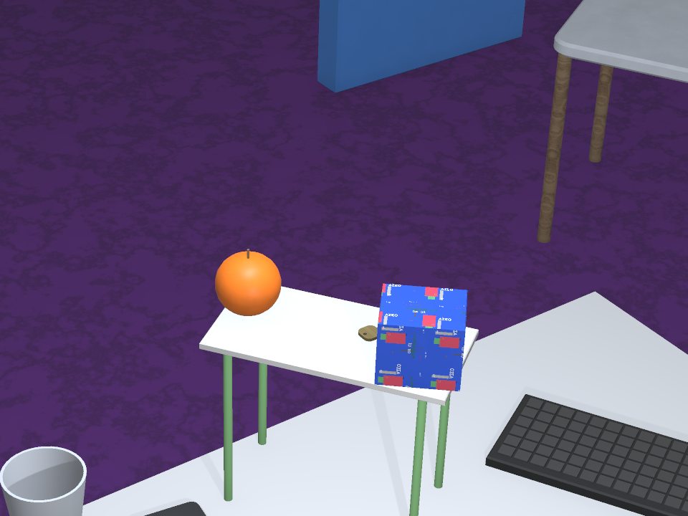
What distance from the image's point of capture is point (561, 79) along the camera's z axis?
3.273m

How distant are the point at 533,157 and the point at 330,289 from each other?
2.380 ft

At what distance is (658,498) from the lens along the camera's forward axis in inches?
70.34

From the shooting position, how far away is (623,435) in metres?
1.878

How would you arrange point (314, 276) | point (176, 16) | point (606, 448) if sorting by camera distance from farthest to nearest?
point (176, 16) > point (314, 276) > point (606, 448)

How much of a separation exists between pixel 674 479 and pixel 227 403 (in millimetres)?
501

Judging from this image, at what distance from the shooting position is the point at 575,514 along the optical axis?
1786mm

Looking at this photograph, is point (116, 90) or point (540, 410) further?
point (116, 90)

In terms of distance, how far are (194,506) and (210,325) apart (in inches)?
56.41

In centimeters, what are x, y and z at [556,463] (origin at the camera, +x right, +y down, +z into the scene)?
(23.4, 22.6, 183.0)

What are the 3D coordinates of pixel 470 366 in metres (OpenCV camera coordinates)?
(0.152, 0.131, 2.003)

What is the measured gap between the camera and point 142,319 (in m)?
3.195

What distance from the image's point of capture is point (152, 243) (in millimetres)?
3425

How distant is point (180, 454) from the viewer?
9.399 feet

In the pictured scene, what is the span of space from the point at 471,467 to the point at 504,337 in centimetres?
25.6

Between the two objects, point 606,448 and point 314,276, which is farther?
point 314,276

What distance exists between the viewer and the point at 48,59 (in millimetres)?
4115
